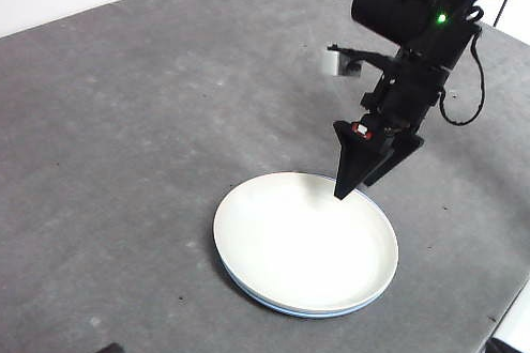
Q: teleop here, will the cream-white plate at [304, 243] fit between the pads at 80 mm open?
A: no
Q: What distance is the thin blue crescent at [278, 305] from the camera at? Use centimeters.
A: 48.6 cm
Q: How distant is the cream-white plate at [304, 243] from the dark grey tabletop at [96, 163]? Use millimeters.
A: 272 mm
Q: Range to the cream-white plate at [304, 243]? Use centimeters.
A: 54.5 cm
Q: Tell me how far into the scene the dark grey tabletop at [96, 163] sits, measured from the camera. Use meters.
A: 0.589 m
